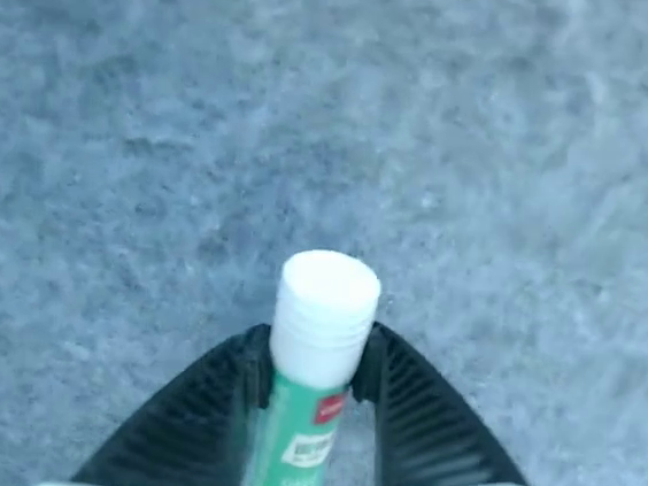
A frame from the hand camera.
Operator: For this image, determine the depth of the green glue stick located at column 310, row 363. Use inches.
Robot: 4.4 inches.
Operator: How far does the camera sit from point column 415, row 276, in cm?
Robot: 13.3 centimetres.
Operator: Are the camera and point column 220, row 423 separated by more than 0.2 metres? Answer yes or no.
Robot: No.
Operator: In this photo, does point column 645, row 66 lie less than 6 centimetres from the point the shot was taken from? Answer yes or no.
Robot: No.
